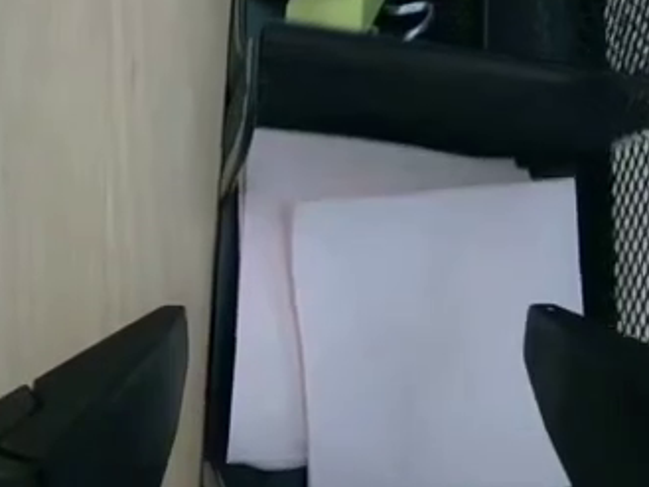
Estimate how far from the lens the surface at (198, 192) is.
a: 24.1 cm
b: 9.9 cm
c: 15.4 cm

c

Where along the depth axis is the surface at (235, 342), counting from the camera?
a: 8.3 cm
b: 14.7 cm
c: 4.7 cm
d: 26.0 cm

b

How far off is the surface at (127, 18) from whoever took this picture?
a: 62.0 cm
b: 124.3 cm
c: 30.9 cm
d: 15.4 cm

d

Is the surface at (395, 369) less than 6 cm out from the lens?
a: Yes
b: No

b

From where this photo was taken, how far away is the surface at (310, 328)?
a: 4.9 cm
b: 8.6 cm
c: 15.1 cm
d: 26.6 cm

c

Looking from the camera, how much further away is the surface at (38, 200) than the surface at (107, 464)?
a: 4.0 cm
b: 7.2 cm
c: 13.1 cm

b

